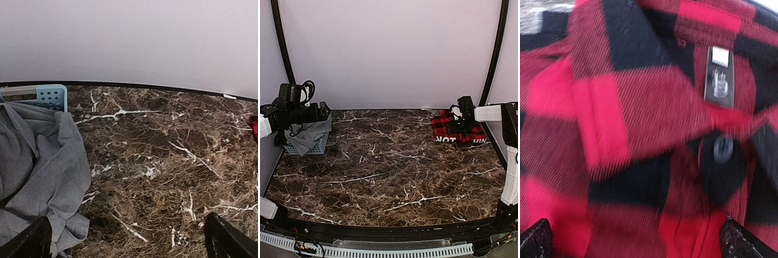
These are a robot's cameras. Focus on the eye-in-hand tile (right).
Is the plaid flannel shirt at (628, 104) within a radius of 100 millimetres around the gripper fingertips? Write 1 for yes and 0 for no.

1

